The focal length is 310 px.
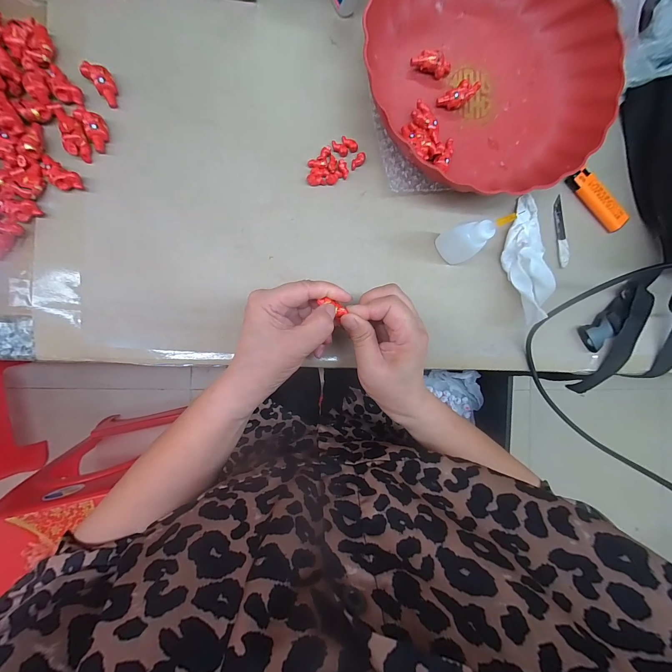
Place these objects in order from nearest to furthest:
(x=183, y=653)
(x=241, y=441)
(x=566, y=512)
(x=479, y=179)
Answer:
(x=183, y=653)
(x=566, y=512)
(x=479, y=179)
(x=241, y=441)

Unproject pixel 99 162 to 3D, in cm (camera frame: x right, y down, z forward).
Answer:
(-21.1, -15.5, 27.4)

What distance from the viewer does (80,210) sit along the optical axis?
271 mm

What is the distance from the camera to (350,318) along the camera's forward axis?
9.83 inches

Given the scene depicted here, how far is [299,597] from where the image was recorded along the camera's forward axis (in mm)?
153

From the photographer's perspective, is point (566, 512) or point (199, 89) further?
point (199, 89)

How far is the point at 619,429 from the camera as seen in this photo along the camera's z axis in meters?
1.450

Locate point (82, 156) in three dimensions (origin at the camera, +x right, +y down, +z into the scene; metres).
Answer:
(-0.221, -0.156, 0.267)

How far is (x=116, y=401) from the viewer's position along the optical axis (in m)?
1.057

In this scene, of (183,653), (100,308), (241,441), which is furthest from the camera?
(241,441)

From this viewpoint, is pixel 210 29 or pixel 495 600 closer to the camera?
pixel 495 600

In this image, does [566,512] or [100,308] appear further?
[100,308]

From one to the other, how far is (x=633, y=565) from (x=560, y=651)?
0.065m

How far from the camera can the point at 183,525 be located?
0.203 metres

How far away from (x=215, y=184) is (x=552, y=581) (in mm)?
393

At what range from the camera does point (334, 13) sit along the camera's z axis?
31.0 cm

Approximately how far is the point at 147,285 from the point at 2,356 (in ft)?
0.440

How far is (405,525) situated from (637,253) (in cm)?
40.9

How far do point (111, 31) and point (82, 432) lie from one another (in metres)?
1.117

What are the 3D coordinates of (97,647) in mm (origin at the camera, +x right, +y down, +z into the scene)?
(-110, 144, 142)

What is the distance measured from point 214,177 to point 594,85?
0.386 meters

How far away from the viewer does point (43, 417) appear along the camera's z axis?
2.994 ft

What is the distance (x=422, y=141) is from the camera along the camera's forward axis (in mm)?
295
